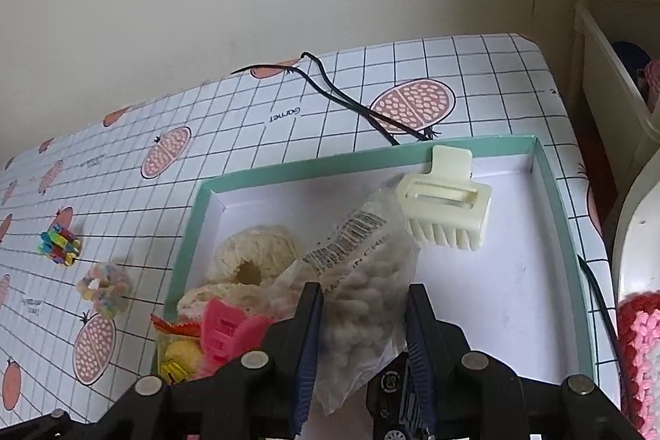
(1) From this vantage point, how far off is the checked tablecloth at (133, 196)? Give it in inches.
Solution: 12.4 in.
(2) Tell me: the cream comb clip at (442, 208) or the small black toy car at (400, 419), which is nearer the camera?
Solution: The small black toy car.
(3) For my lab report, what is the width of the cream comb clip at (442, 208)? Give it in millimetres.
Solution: 50 mm.
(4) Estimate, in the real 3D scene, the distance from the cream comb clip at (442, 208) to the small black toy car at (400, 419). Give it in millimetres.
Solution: 103 mm.
